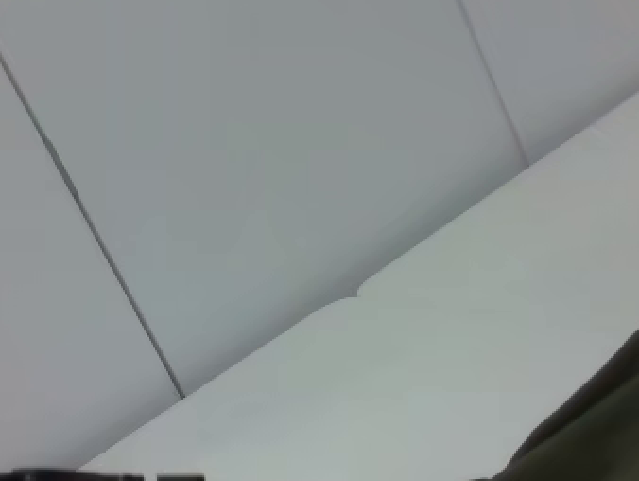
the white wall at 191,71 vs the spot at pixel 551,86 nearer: the white wall at 191,71
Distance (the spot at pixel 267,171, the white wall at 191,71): 0.105 meters
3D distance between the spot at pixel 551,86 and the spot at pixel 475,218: 0.172 meters
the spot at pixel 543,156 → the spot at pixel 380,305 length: 0.272 meters
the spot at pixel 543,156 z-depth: 1.081 meters
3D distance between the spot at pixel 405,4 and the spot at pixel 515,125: 0.159 meters
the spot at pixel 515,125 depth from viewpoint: 1.064 meters
